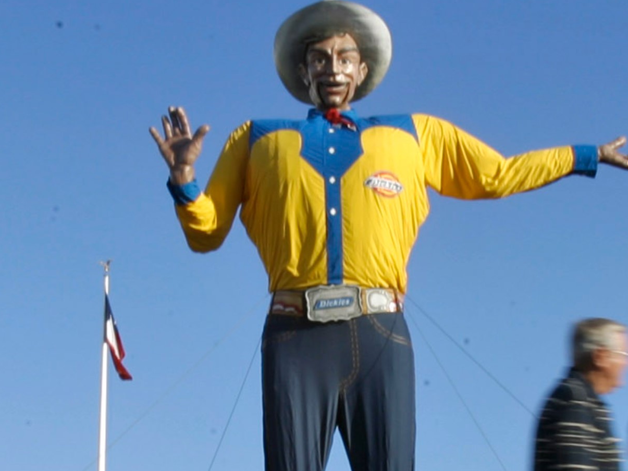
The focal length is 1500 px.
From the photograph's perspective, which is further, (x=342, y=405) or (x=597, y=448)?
(x=342, y=405)

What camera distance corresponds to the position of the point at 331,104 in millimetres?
7425

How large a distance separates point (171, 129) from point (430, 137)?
1362mm

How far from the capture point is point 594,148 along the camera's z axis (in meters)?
7.24

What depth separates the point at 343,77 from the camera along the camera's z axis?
24.3 feet

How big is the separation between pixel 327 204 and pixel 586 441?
1.90m

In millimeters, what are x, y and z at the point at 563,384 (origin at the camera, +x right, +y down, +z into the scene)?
(964, 576, 5775)

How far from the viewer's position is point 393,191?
7.07m

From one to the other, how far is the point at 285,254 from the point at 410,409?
3.02 feet

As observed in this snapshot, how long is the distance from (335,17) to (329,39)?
0.39ft

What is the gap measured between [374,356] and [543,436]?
1.26 metres

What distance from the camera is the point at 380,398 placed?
6.76 m

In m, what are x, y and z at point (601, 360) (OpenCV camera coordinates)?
(1.12, 0.49, 5.83)

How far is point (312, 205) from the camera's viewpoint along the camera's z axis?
699cm

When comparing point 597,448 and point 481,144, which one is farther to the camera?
point 481,144

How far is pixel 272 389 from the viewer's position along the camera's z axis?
22.3 feet

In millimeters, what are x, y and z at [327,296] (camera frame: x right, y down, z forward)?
(59, 278, 6803)

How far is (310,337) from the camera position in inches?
268

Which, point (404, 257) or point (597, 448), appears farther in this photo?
point (404, 257)

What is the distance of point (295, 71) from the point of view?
7.71 metres

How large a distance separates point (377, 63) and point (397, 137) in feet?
1.92
